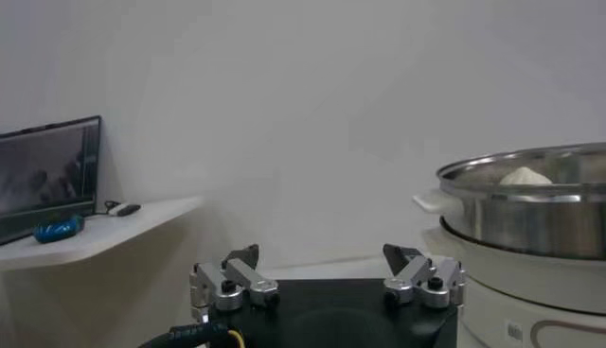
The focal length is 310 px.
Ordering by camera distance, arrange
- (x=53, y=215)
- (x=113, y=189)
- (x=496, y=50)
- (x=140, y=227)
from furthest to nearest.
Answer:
(x=113, y=189) > (x=53, y=215) > (x=496, y=50) > (x=140, y=227)

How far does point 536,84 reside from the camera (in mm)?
639

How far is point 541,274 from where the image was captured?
12.39 inches

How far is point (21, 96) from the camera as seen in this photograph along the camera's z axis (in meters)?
0.806

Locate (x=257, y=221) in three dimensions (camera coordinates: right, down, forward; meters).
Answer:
(-0.120, 0.110, 0.763)

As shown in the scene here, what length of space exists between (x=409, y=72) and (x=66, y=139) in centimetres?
85.0

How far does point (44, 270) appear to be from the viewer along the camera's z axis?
0.862m

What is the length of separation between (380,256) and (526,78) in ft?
1.620

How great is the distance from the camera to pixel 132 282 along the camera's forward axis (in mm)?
832

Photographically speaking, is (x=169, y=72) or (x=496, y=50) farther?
(x=169, y=72)

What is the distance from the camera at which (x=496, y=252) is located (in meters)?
0.342

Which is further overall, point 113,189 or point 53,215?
point 113,189

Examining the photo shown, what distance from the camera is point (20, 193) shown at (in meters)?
0.772

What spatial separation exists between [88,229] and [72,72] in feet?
1.581

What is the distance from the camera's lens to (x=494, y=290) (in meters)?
0.368

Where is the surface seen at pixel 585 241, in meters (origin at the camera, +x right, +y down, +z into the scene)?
(0.258, 0.060, 0.284)

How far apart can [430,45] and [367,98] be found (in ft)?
0.553
